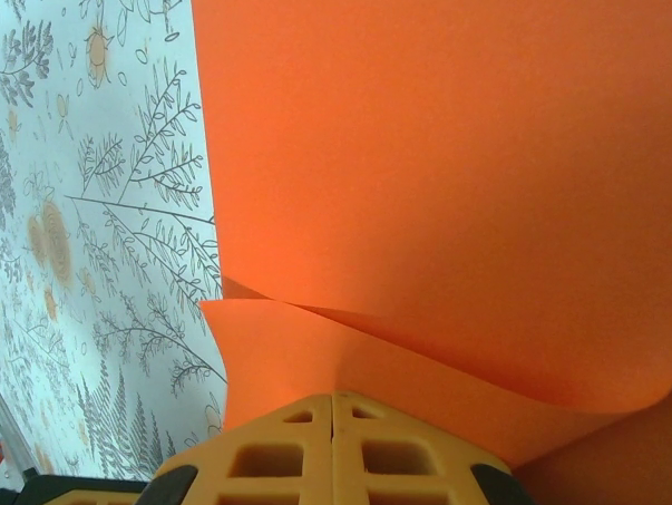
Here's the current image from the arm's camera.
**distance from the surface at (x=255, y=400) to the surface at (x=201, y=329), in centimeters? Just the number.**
3.1

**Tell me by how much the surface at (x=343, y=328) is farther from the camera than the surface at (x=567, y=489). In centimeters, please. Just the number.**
2.2

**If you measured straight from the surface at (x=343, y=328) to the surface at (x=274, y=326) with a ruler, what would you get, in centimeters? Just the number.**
2.2

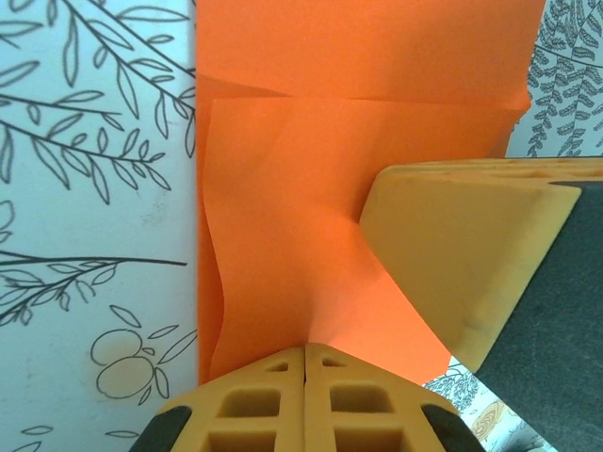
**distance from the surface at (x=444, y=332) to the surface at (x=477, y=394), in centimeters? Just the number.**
12.4

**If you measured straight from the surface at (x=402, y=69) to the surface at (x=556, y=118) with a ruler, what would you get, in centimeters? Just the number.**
7.7

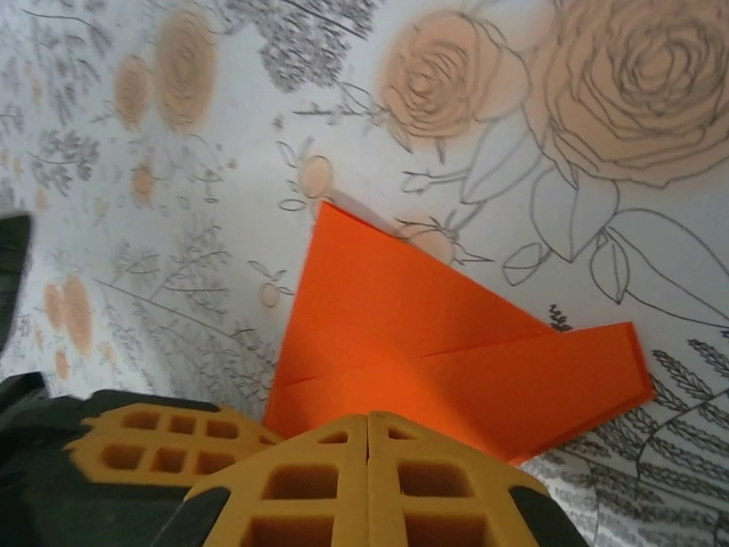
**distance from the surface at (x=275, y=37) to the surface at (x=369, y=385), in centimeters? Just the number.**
10.2

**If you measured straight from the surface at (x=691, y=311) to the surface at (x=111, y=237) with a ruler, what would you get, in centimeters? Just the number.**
23.0

